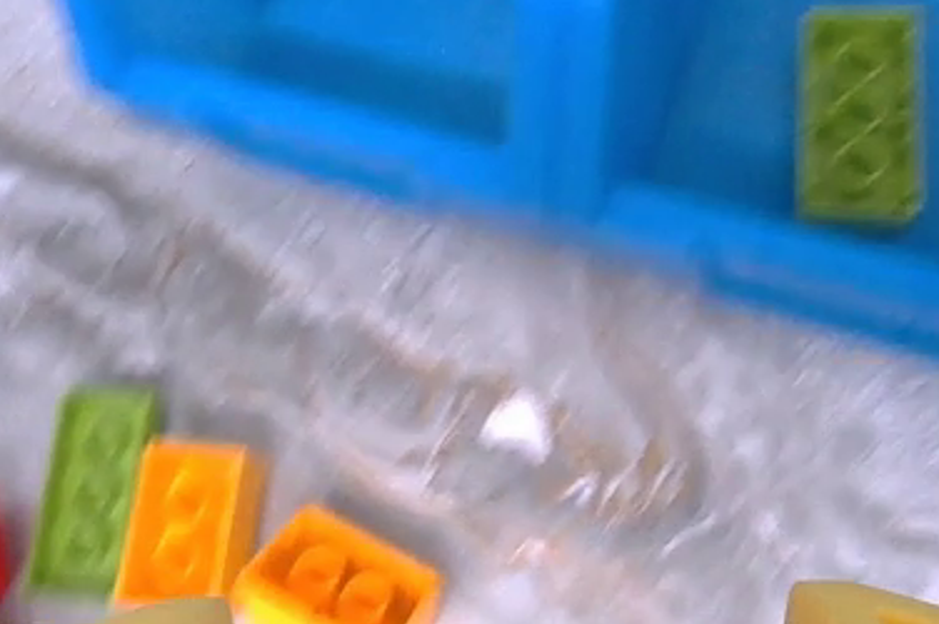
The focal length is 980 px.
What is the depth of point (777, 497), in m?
0.277
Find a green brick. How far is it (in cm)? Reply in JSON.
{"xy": [860, 111], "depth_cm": 28.0}
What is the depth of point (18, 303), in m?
0.342
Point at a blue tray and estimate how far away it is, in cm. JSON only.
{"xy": [570, 41], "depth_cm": 21.8}
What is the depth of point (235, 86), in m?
0.284
